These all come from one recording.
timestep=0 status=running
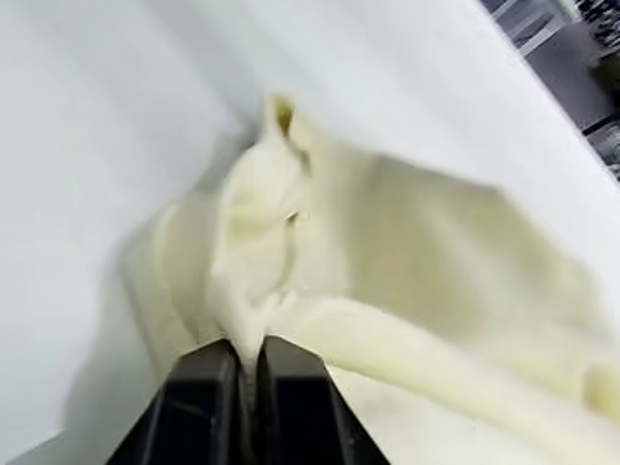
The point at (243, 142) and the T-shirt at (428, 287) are 75mm apart.
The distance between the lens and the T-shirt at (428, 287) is 166mm.
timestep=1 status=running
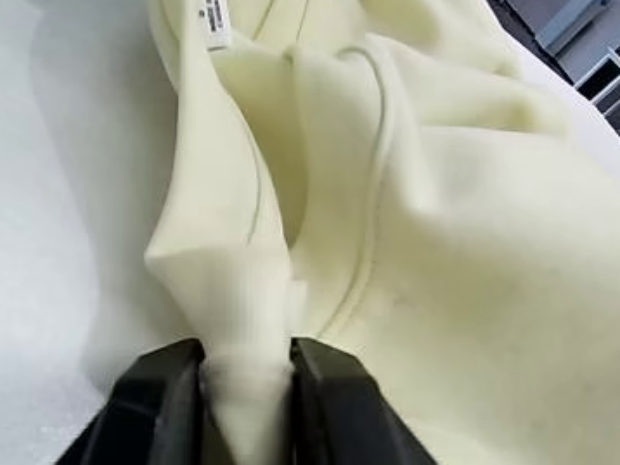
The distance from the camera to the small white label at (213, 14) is 149mm.
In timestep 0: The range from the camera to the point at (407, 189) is 181mm.
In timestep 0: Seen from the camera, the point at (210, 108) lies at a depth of 176mm.
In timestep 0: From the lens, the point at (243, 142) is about 178mm away.
